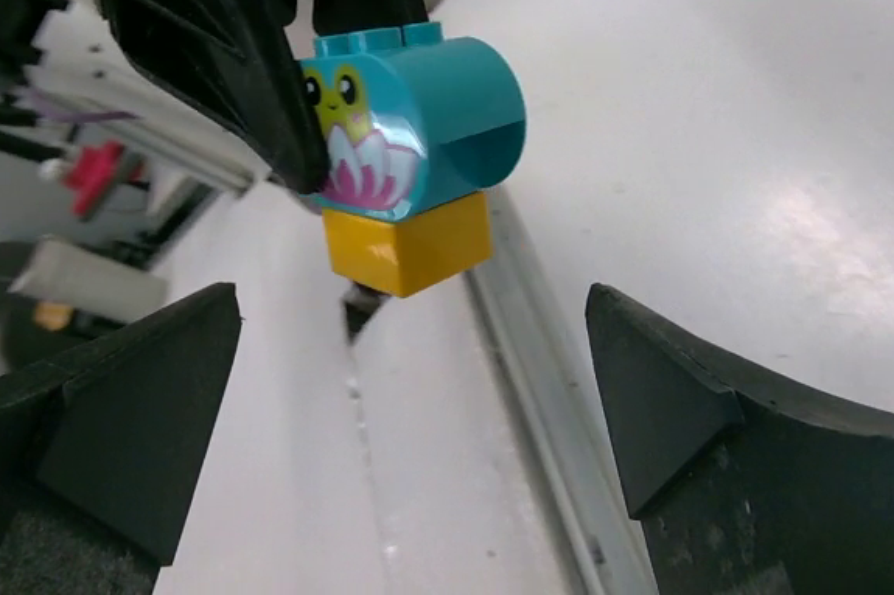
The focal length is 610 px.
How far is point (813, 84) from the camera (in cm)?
38.4
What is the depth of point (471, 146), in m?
0.136
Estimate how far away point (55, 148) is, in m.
1.507
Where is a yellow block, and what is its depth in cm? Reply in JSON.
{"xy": [406, 257], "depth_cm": 14.8}
